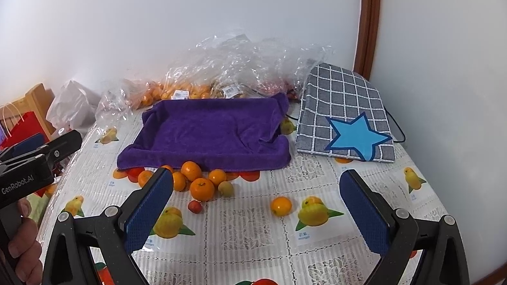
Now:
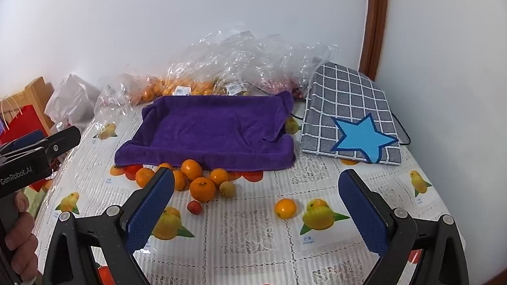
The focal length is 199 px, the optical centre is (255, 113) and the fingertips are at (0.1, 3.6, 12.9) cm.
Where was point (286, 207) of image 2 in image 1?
[282, 205]
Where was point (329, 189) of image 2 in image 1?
[324, 186]
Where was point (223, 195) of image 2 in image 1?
[221, 194]
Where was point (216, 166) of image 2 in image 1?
[214, 167]
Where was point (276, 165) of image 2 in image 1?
[272, 165]
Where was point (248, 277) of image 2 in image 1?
[247, 271]
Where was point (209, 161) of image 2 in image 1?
[209, 162]
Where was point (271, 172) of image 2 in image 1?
[267, 172]
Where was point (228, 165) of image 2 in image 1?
[226, 166]
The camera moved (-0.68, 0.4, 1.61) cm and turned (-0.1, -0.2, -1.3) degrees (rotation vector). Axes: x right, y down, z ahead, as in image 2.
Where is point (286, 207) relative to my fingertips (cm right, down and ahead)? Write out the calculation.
Same point in image 1: (282, 205)
Lens distortion: small
With the camera's turn undone = (282, 205) rotated by (0.1, 0.2, 1.3) degrees = (281, 205)
Shift in x = 281 − 286 = -5 px, too small to triangulate
Depth by eye ≈ 27.3 cm
Right of the camera ≈ 4.6 cm
Down from the camera ≈ 14.3 cm
From the fingertips = (right, down, depth) − fingertips = (4.6, 14.3, 27.3) − (0.1, 3.6, 12.9) = (4.5, 10.7, 14.4) cm
Would the fingertips close on that exact spot? no
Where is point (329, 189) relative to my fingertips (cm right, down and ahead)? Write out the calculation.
Same point in image 1: (324, 186)
Lens distortion: too large to triangulate
Depth by eye ≈ 32.1 cm
Right of the camera ≈ 13.3 cm
Down from the camera ≈ 13.7 cm
From the fingertips = (right, down, depth) − fingertips = (13.3, 13.7, 32.1) − (0.1, 3.6, 12.9) = (13.2, 10.1, 19.2) cm
Would the fingertips close on that exact spot? no
